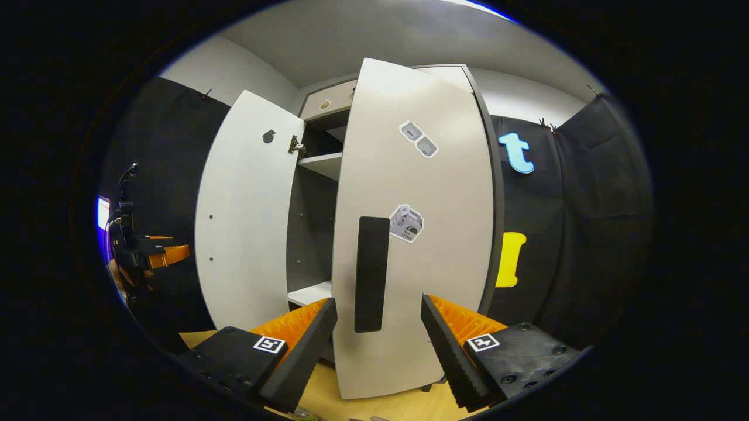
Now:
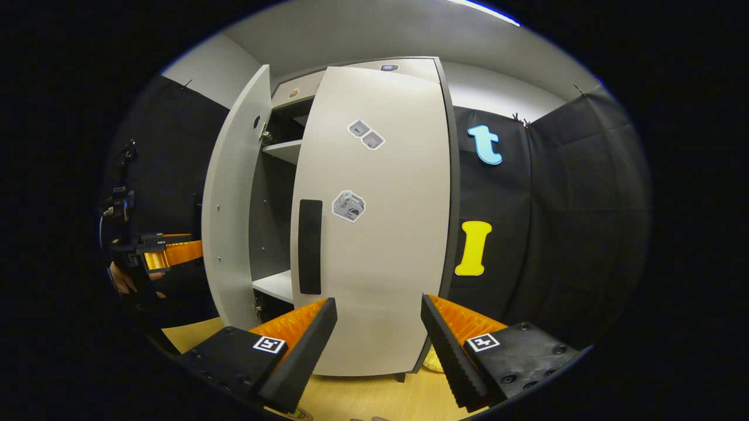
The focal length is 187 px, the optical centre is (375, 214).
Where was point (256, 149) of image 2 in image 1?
[292, 162]
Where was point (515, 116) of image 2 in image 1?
[541, 121]
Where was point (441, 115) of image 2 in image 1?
[480, 122]
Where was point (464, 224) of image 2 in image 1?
[503, 235]
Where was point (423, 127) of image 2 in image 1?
[466, 140]
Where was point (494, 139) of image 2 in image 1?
[524, 147]
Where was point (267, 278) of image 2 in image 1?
[301, 290]
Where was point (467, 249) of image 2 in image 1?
[503, 261]
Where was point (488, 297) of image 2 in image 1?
[520, 307]
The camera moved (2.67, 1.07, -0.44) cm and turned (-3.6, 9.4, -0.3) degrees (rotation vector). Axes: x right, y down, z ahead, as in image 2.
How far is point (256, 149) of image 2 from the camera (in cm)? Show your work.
In image 1: (292, 162)
Lens distortion: too large to triangulate
Depth by eye: about 40.7 cm
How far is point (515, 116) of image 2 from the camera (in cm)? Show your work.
In image 1: (541, 121)
Lens distortion: too large to triangulate
Depth by eye: about 77.6 cm
